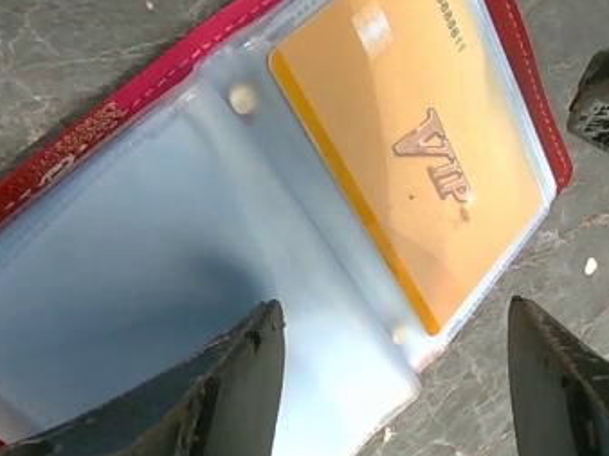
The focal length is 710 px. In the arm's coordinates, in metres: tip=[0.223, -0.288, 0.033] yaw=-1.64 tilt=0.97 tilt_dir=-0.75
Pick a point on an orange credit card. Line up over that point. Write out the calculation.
Orange credit card: pixel (388, 80)
Spot straight below the gripper: (347, 310)
Gap right in the image ≈ 0.011 m
Gap up in the image ≈ 0.051 m
Image right, in the arm's axes = (cos(yaw), sin(yaw)) = (cos(-1.64), sin(-1.64)) = (-0.069, -0.998)
Image up, in the arm's axes = (-sin(yaw), cos(yaw)) = (0.998, -0.069)
Move = gap right * image right + gap up * image up = 0.011 * (-0.069, -0.998) + 0.051 * (0.998, -0.069) = (0.050, -0.014) m
New position = tip + move = (0.223, -0.288) + (0.050, -0.014) = (0.273, -0.302) m
Distance to move = sqrt(0.050^2 + (-0.014)^2) = 0.052 m
Already lined up (within 0.02 m)? 0.052 >= 0.02, so no
